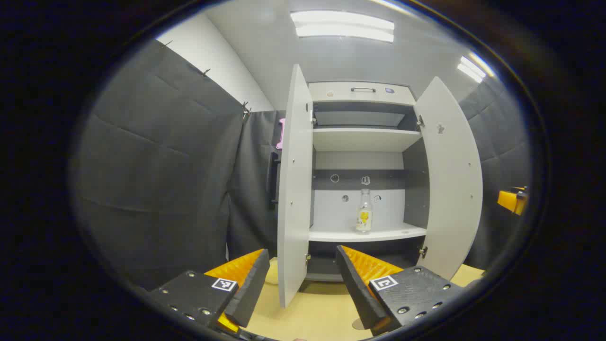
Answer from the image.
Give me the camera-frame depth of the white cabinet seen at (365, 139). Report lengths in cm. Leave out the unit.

64.6

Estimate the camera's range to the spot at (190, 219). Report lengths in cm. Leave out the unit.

67.3

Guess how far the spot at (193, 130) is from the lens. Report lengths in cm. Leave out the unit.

74.0

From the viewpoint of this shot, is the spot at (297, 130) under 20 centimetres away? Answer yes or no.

No.

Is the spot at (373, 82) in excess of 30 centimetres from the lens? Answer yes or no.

Yes.

